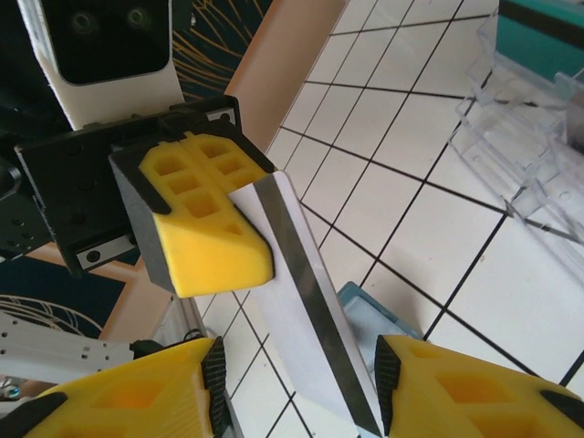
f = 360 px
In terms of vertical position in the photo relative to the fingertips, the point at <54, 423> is further down.
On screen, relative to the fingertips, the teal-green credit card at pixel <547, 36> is higher.
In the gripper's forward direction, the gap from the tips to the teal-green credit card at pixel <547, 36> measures 8 in.
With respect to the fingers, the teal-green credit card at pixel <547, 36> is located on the right.
